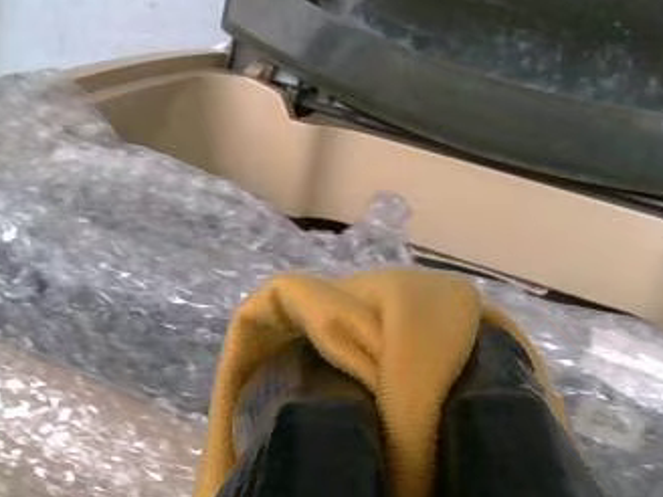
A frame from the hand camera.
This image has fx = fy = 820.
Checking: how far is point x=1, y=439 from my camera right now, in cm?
24.1 cm
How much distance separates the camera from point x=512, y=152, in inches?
21.8 in
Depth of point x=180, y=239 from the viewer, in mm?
264 mm
